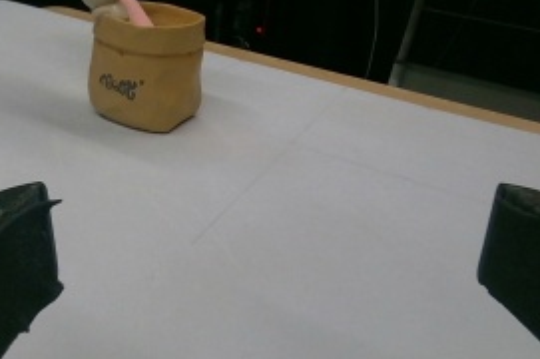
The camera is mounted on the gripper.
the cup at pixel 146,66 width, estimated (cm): 7.8
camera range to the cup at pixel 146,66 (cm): 28.9
